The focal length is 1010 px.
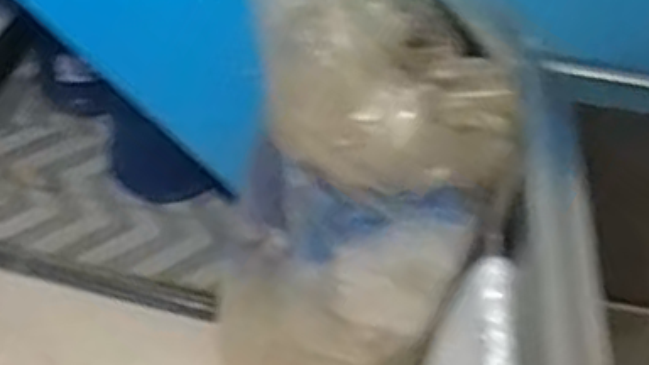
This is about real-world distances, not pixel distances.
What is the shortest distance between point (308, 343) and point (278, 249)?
0.176 meters

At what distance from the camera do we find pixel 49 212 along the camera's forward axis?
6.852 feet

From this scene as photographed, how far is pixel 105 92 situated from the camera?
90.50 inches

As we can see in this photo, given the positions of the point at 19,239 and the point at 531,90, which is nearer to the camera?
the point at 531,90

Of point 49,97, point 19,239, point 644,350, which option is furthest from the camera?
point 49,97

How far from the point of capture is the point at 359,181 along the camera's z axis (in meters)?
1.429

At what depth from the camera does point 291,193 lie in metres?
1.547

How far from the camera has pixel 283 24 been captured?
1.370 meters

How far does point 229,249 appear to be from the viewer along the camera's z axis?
2.041m

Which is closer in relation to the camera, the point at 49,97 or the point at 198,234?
the point at 198,234

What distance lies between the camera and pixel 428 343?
160.6 centimetres

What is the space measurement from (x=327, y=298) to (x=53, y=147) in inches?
35.31

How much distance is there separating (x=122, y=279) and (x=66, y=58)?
59.5cm

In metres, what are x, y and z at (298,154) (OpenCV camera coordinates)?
(-0.037, -0.040, 1.428)

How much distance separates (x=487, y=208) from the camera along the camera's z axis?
144.4cm

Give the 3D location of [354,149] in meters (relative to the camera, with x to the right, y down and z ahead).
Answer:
(0.041, -0.046, 1.402)

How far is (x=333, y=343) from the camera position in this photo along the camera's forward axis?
1.648 m

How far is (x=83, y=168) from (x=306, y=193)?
82.8 centimetres

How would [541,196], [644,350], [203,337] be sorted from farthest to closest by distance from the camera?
[203,337], [644,350], [541,196]

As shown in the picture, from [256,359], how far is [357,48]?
2.104 feet

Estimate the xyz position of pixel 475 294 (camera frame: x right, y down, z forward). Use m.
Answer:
(0.216, 0.161, 1.474)

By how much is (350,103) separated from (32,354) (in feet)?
2.749

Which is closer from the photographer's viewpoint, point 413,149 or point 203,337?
point 413,149
